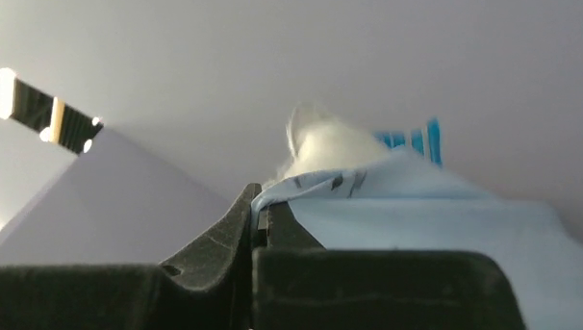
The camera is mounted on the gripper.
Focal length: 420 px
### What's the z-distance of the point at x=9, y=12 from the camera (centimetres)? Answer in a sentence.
Looking through the camera, the point at x=9, y=12 is about 71 cm away.

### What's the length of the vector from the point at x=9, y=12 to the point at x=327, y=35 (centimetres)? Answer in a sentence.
Between the point at x=9, y=12 and the point at x=327, y=35, the distance is 58 cm.

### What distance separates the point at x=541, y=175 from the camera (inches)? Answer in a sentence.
The camera sees the point at x=541, y=175 at a depth of 25 in.

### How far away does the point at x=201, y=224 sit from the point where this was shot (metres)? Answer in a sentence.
In camera coordinates, the point at x=201, y=224 has a depth of 0.95 m.

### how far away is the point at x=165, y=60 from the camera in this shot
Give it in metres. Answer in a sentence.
The range from the camera to the point at x=165, y=60 is 0.68 m.

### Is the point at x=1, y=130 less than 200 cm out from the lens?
yes

